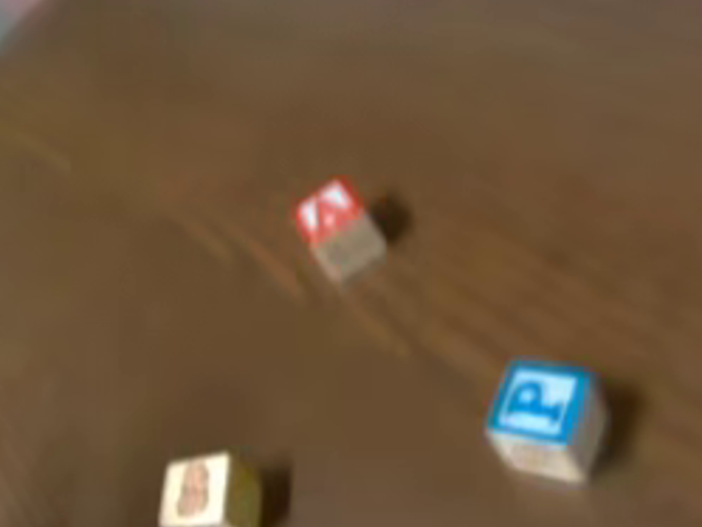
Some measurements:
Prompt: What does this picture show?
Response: It's a blurry view of three small toy blocks spread out on a brown wooden surface.

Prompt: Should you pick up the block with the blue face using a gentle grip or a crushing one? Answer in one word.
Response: Gentle

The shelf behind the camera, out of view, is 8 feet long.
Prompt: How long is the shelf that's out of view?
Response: 8 feet long

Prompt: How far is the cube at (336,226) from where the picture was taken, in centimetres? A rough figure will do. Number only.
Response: 42

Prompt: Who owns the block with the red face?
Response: I can't tell who owns it from a photo.

